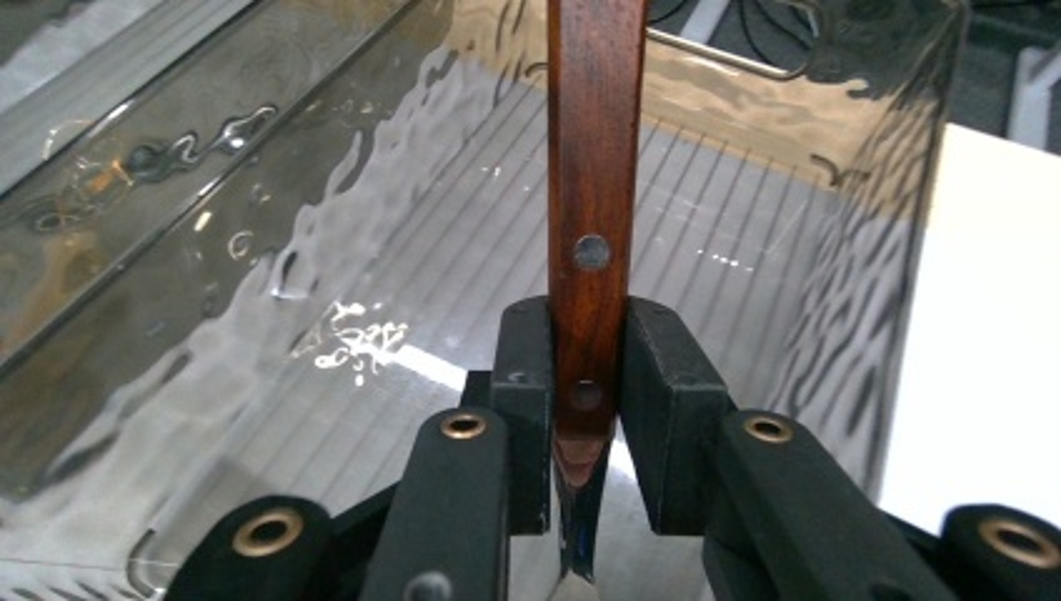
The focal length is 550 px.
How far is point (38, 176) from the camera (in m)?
0.126
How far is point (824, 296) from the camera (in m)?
0.173
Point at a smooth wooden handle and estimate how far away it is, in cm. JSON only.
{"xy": [594, 26], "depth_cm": 7.4}
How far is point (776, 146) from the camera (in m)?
0.233
